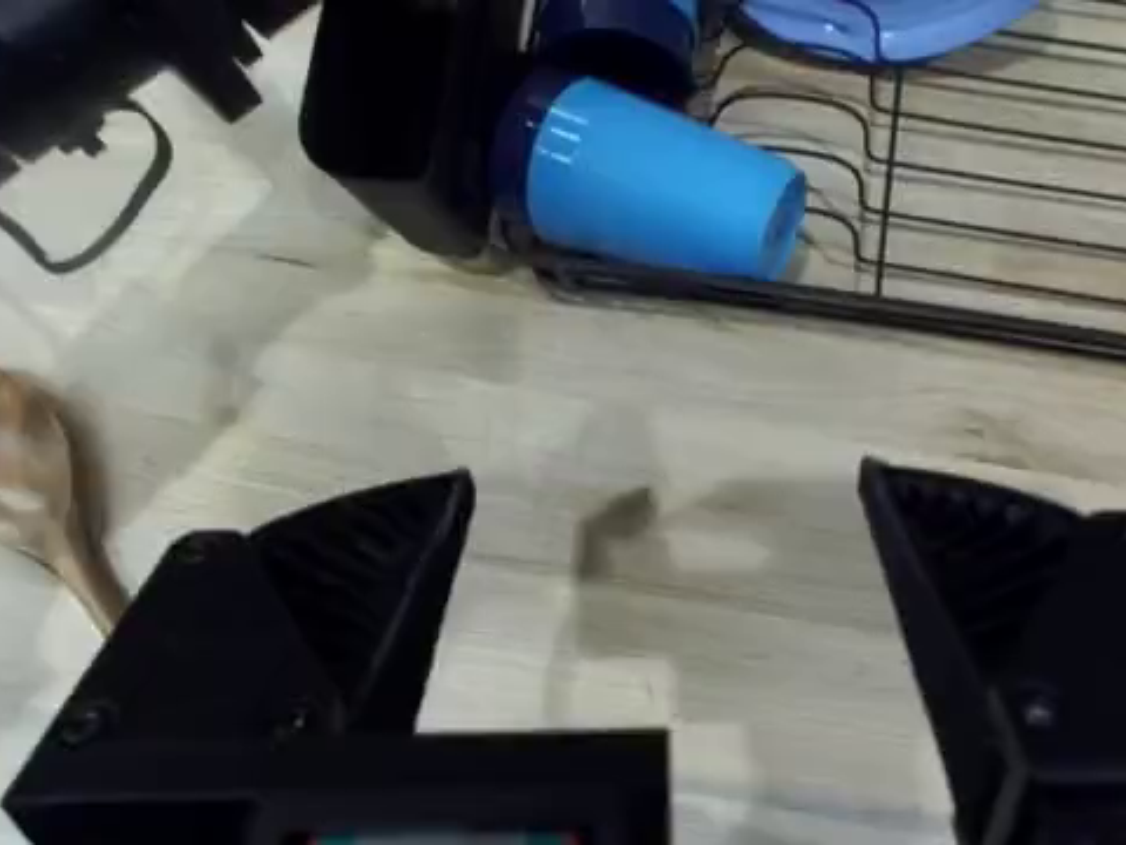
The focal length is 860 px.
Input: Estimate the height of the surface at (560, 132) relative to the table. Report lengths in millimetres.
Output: 99 millimeters.
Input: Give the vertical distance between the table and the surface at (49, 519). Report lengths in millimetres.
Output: 17 millimeters.
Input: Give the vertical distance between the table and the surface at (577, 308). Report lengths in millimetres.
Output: 0 millimeters.
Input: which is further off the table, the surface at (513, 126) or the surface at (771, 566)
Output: The surface at (513, 126).
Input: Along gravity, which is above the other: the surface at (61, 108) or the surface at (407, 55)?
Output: The surface at (61, 108).
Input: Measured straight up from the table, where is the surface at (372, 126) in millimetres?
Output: 85 millimeters.
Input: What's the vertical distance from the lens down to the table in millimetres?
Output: 432 millimeters.
